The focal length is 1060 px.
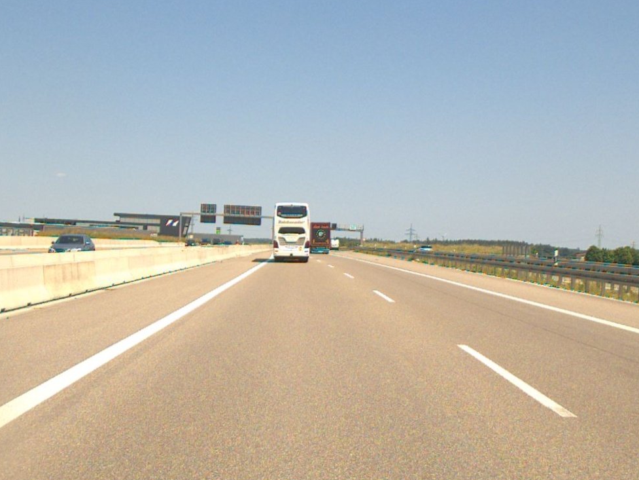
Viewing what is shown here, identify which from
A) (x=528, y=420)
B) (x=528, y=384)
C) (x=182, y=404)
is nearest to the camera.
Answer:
(x=528, y=420)

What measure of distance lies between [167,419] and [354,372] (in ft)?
12.4

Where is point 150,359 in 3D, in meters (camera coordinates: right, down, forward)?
(-2.13, 1.44, 13.34)

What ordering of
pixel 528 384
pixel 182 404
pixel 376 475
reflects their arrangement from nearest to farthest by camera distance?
pixel 376 475 → pixel 182 404 → pixel 528 384

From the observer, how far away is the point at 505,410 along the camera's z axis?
9.69m

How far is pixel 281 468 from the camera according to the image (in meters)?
7.21

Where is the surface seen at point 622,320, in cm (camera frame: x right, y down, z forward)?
(618, 157, 2150)

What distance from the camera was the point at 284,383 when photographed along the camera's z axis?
1123 cm

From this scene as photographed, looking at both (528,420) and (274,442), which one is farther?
(528,420)

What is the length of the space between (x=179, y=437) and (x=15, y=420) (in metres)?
1.58

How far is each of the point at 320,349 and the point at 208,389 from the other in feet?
14.2

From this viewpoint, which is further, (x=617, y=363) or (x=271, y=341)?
(x=271, y=341)

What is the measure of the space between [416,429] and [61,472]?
3011 mm

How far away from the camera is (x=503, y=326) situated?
19.5m

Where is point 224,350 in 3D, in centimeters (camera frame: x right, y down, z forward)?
(-131, 145, 1457)

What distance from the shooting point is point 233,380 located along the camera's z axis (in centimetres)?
1149

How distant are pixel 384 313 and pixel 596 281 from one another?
63.2 ft

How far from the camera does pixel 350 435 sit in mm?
8348

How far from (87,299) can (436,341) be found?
38.8 feet

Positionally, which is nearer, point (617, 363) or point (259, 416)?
point (259, 416)

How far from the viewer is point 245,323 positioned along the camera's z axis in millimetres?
19362

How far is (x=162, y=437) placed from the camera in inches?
323

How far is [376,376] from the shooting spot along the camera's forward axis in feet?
39.5
